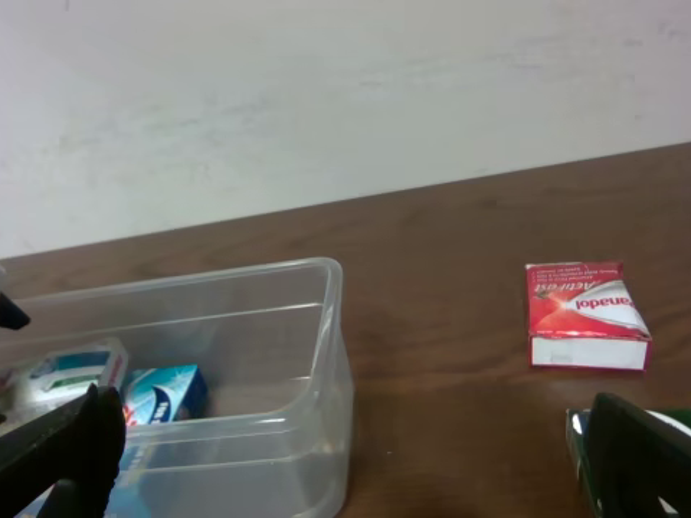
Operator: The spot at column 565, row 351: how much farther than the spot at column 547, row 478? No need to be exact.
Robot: 5 cm
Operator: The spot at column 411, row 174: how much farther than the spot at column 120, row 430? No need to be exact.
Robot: 51 cm
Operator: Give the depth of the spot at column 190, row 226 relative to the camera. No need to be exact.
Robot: 66 cm
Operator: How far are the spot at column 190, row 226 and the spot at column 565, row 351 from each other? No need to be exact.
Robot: 52 cm
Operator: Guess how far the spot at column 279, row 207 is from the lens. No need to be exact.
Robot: 64 cm
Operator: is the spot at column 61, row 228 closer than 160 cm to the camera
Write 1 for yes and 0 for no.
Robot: 1
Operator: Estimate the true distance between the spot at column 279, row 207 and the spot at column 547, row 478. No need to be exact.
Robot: 47 cm
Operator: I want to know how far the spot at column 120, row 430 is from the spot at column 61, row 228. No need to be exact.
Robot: 67 cm
